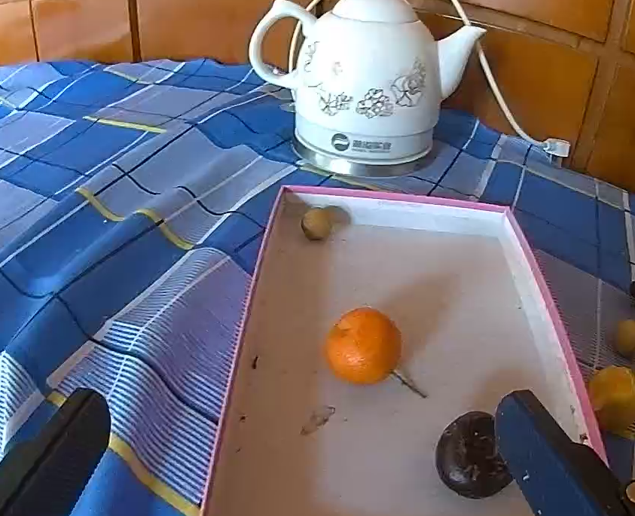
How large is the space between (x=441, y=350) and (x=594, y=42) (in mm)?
445

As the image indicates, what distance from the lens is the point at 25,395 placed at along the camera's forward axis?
219 mm

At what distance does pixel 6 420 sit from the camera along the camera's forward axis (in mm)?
206

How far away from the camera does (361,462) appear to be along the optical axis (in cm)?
21.8

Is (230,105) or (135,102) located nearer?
(230,105)

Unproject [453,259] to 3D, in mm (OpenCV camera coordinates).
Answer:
(106, 1, 350)

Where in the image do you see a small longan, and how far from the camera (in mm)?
[316, 224], 355 mm

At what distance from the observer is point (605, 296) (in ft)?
1.096

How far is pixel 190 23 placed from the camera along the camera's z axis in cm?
69.5

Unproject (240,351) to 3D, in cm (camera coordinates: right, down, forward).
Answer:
(-4.0, 4.9, 23.8)

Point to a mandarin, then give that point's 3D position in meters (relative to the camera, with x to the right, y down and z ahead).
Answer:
(363,343), at (0.024, 0.045, 0.237)

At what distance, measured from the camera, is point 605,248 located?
388 millimetres

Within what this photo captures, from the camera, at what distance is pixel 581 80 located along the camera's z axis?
0.478 m

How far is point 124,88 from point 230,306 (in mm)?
530

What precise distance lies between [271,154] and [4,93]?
0.545 meters

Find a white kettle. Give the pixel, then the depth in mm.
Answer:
[365, 85], 400 mm

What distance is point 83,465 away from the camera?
0.279 feet

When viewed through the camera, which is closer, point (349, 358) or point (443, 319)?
point (349, 358)
